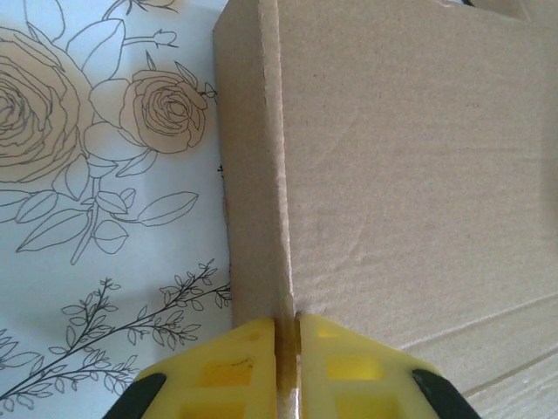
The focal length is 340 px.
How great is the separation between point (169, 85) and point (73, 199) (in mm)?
45

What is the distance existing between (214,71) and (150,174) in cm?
4.2

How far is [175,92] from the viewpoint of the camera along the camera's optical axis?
0.109 meters

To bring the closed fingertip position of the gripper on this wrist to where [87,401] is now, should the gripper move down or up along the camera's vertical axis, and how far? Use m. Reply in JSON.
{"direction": "down", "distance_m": 0.020}

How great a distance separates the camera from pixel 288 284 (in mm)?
90

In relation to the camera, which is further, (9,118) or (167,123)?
(167,123)

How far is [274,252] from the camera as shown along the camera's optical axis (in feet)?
0.296

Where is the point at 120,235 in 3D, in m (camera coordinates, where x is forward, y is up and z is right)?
(0.100, -0.007, -0.048)

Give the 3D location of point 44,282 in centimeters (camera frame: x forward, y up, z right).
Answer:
(8.9, -1.9, -6.3)

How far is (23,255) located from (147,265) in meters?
0.032

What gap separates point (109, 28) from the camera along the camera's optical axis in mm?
97

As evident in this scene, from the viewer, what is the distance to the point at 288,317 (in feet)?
0.289

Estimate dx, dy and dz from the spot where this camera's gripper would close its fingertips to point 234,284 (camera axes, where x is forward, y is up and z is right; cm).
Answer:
(2.3, 0.9, -1.8)

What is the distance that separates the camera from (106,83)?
0.318ft

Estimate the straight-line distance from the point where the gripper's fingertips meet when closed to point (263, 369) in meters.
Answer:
0.026

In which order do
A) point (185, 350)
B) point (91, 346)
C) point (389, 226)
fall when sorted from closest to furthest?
point (185, 350) < point (91, 346) < point (389, 226)

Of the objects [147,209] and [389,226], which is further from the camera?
[389,226]

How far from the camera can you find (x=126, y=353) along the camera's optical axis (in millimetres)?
102

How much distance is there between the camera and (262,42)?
9.1 cm

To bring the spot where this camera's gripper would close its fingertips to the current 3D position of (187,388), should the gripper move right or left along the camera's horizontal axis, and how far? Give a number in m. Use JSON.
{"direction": "left", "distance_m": 0.019}

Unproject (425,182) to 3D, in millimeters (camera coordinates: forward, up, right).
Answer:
(138, 11, 59)

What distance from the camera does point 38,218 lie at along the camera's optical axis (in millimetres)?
88

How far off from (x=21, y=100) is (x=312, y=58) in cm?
8.4

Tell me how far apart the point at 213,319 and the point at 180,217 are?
37 millimetres

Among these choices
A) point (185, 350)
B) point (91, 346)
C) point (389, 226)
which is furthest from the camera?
point (389, 226)

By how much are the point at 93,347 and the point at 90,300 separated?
14 millimetres

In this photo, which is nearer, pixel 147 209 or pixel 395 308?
pixel 147 209
